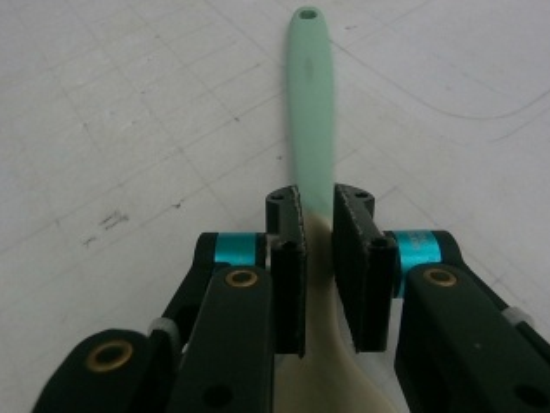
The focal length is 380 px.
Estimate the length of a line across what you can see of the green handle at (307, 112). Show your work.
Physical span ≈ 1.5 cm
Opposite edges: (288, 113), (331, 112)
Apparent span = √((331 − 288)² + (113 − 112)²) = 43 px
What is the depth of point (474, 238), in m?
0.107
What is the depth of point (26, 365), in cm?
9.7
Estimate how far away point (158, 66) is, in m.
0.156
